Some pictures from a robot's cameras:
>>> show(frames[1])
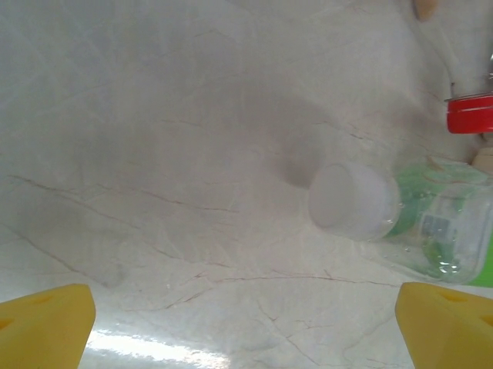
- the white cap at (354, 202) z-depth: 11.6 centimeters.
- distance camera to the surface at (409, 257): 13.1 centimeters.
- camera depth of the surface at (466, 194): 12.7 centimeters.
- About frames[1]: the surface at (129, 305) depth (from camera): 12.8 centimeters.
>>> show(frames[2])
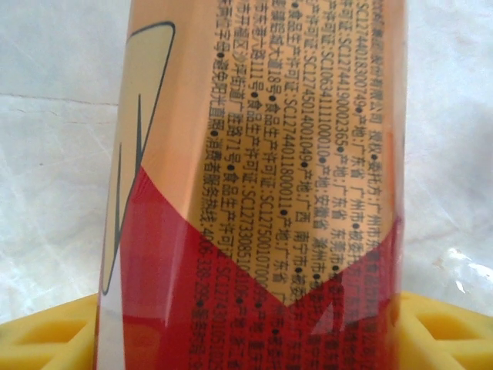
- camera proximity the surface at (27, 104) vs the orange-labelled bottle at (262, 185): The orange-labelled bottle at (262, 185).
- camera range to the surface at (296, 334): 5.3 centimeters.
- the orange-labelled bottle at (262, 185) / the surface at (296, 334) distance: 2.7 centimeters.
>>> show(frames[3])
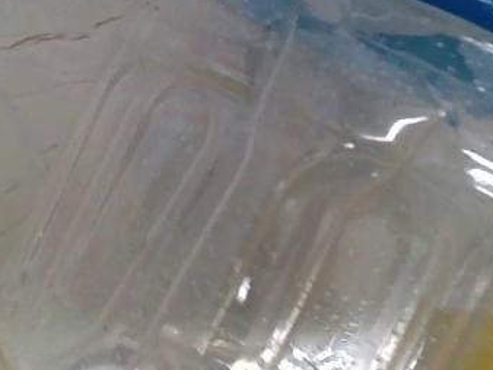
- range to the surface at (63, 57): 11.0 centimeters.
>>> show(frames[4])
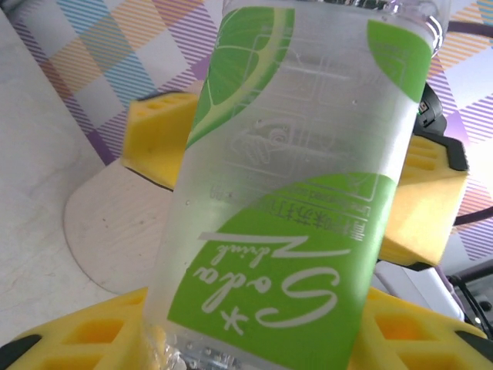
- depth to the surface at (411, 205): 9.0 centimeters.
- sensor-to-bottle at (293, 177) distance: 6.0 centimeters.
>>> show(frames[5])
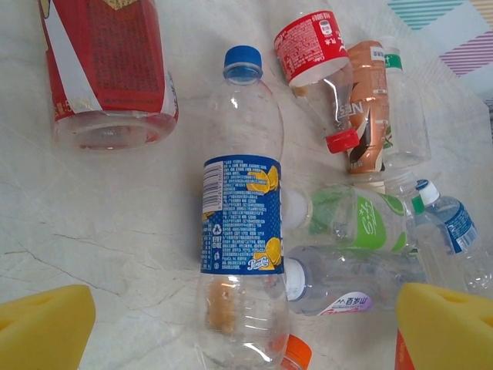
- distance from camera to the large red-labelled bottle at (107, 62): 15.2 centimeters.
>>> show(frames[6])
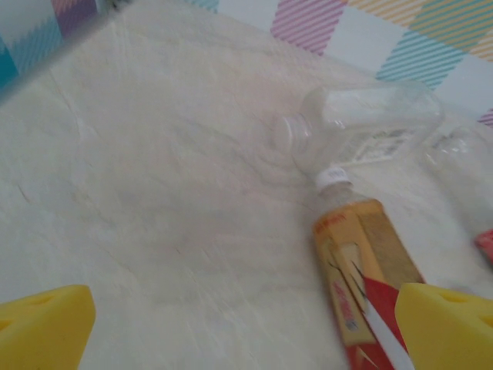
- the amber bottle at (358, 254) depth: 22.3 centimeters.
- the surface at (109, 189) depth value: 27.2 centimeters.
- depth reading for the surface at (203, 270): 25.2 centimeters.
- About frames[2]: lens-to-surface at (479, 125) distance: 15.2 centimeters.
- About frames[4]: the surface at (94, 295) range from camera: 45.5 centimeters.
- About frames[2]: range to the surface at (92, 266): 12.1 centimeters.
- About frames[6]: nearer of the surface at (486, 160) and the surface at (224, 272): The surface at (224, 272).
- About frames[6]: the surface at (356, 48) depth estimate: 43.8 centimeters.
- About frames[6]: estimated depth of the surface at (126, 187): 27.6 centimeters.
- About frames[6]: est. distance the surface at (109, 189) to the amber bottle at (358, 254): 21.7 centimeters.
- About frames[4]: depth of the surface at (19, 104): 50.1 centimeters.
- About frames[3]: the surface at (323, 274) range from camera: 12.1 centimeters.
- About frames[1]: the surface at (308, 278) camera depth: 16.2 centimeters.
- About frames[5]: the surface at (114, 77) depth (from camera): 15.2 centimeters.
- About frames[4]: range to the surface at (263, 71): 6.5 centimeters.
